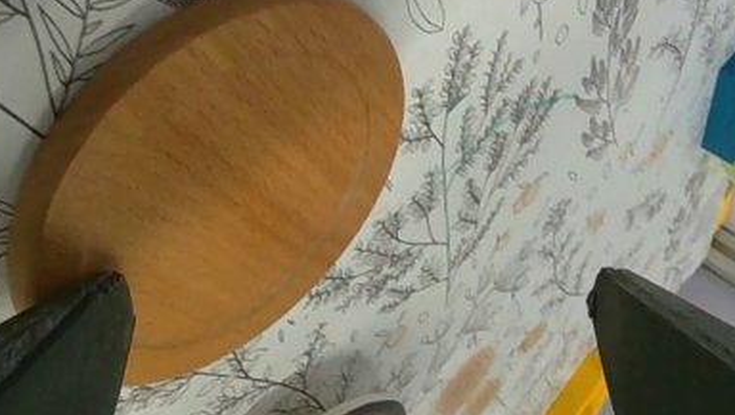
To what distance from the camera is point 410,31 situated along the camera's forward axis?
0.18 meters

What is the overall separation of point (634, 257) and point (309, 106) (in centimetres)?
33.8

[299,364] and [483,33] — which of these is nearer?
[483,33]

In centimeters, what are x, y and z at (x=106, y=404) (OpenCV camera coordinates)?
(-4.3, 3.2, 13.7)

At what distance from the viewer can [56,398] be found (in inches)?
4.54

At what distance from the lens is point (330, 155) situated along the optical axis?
17.2 cm

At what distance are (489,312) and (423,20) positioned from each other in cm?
17.2

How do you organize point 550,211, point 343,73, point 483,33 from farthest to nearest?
point 550,211 > point 483,33 > point 343,73

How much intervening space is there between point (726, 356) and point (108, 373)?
9.5cm

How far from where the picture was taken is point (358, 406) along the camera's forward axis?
24.1 centimetres

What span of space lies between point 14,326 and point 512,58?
15.5 cm

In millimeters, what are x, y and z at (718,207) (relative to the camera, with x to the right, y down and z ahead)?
(234, 0, 553)

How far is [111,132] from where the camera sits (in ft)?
0.42

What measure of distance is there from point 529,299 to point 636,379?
234 millimetres

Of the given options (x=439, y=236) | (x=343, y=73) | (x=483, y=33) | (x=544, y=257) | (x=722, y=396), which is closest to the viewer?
(x=722, y=396)

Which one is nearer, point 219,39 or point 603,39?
point 219,39

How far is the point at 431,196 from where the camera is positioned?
0.779ft

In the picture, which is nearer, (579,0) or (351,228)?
(351,228)

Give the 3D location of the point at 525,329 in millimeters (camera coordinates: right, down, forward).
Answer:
(72, 56, 381)

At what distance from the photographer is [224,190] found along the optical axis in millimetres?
155

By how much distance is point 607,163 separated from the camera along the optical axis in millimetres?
336

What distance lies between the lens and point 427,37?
19.1 cm

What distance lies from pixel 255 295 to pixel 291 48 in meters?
0.06
